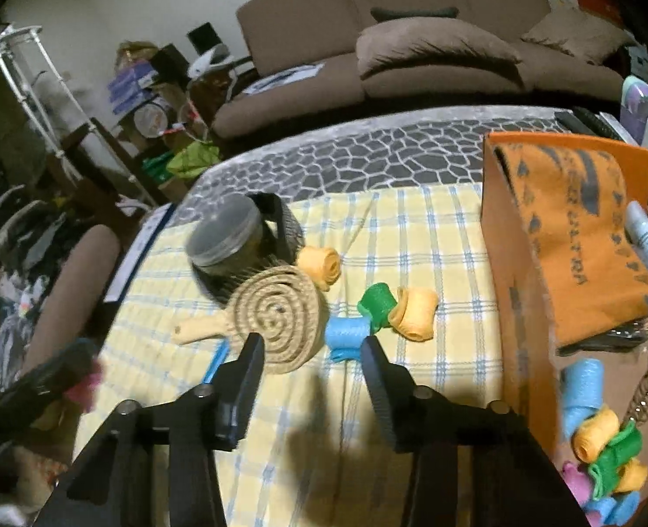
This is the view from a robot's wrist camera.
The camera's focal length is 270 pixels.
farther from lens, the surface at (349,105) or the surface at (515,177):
surface at (349,105)
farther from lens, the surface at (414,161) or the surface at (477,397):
surface at (414,161)
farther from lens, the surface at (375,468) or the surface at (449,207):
surface at (449,207)
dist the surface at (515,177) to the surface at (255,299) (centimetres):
21.0
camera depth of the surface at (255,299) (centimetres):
21.6
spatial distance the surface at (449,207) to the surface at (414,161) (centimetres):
9.6
